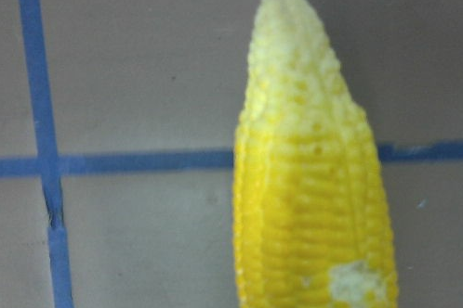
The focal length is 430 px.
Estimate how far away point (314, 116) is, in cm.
11.9
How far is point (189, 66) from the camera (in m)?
0.217
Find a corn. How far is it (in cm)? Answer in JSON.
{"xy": [315, 266], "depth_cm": 11.5}
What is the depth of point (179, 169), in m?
0.226
